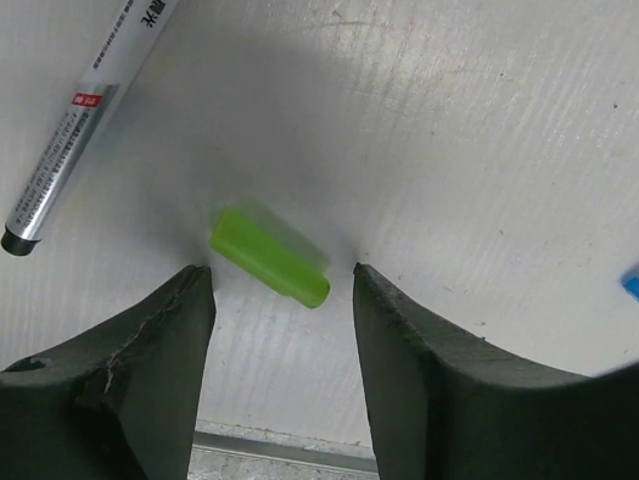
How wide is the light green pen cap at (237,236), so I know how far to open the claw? 1.2 centimetres
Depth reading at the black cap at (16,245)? 13.2 centimetres
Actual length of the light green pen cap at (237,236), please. 4.1 centimetres
